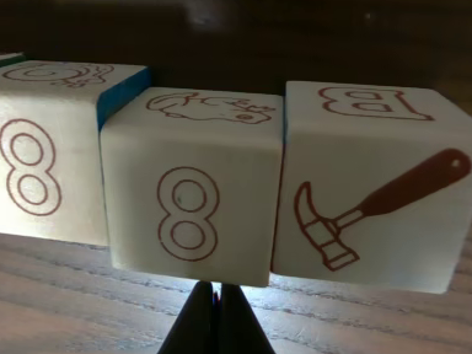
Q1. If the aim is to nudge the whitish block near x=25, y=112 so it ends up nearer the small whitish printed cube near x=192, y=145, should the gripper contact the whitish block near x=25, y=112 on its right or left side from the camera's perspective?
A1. Left.

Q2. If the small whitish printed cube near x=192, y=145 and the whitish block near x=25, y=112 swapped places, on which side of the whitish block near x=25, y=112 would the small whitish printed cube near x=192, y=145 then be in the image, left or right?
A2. Left.

